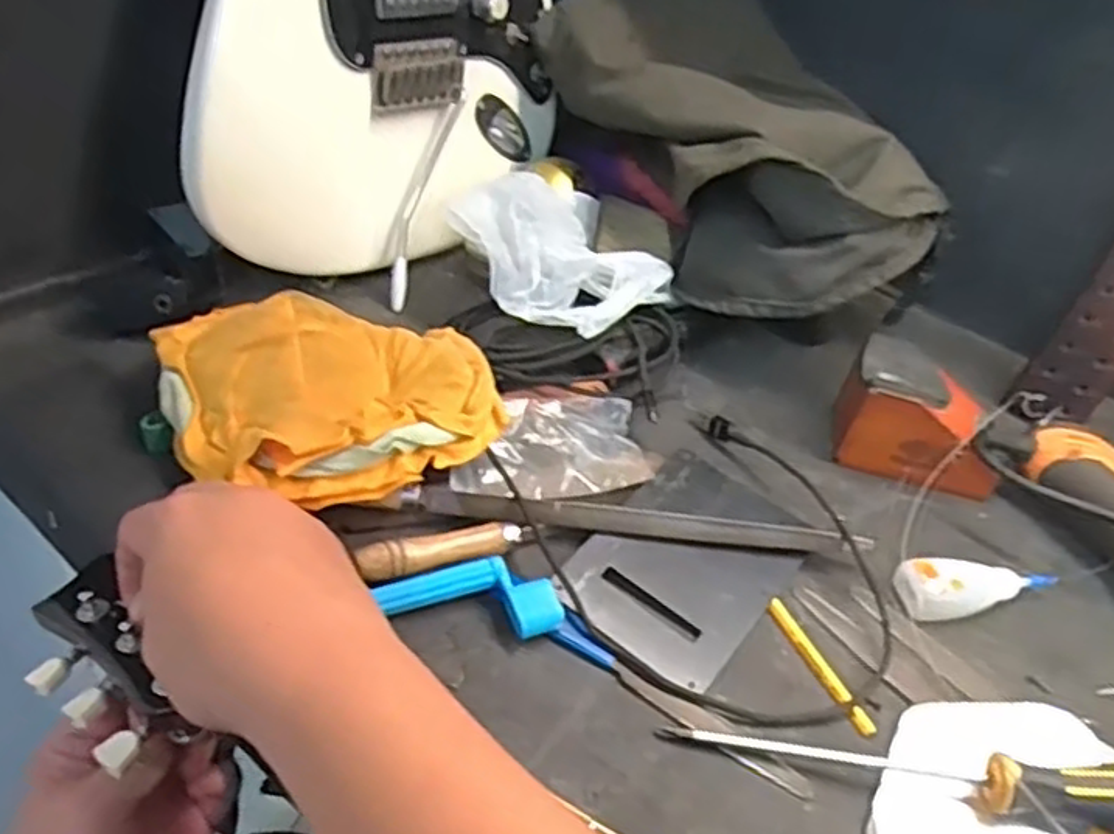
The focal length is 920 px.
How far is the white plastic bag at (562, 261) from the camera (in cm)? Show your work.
Edge pixels: (463, 195), (624, 316)
True size ~ 13.7 cm
Apparent size = sqrt((624 - 463)**2 + (316 - 195)**2) = 201 px
Distance = focal length * true size / apparent size = 920 * 13.7 / 201 = 62.7 cm
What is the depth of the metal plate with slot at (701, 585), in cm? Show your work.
Edge pixels: (752, 488), (626, 650)
True size ~ 11.5 cm
Apparent size = sqrt((752 - 626)**2 + (650 - 488)**2) = 205 px
Distance = focal length * true size / apparent size = 920 * 11.5 / 205 = 51.6 cm
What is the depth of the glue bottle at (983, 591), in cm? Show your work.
Edge pixels: (892, 581), (1056, 581)
True size ~ 9.2 cm
Apparent size = 1056 - 892 = 164 px
Distance = focal length * true size / apparent size = 920 * 9.2 / 164 = 51.6 cm
